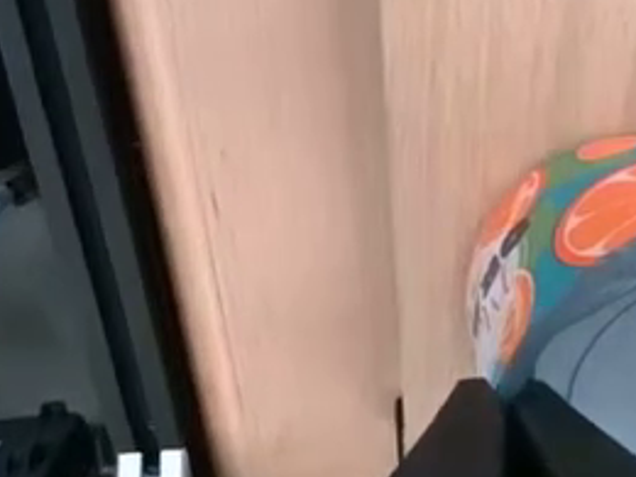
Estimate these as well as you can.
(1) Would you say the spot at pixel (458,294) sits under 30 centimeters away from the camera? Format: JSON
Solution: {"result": true}
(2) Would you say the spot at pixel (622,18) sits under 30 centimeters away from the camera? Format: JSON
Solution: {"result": true}
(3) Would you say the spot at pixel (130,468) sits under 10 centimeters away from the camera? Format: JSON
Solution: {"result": false}
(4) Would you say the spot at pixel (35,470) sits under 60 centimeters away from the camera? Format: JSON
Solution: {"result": true}
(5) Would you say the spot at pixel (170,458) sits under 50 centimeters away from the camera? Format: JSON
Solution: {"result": true}
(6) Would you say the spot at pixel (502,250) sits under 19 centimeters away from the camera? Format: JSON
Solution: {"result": true}
